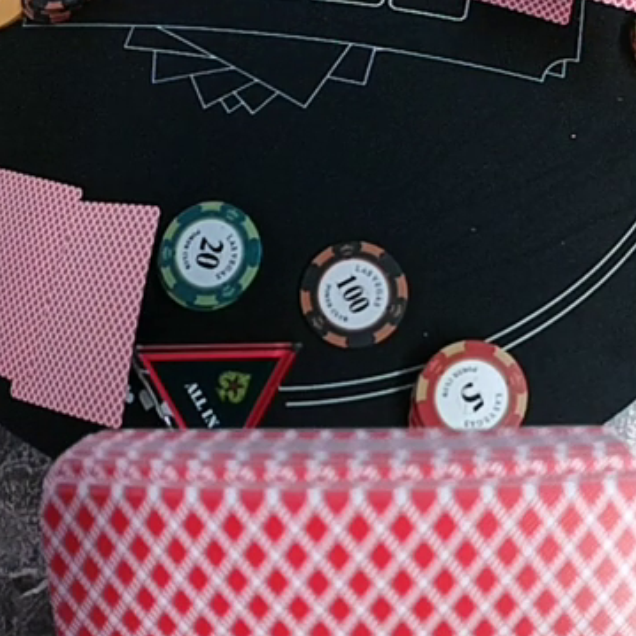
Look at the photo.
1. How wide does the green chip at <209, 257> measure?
4.1 centimeters.
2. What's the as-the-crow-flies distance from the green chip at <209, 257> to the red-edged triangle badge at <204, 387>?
4.9 centimeters.
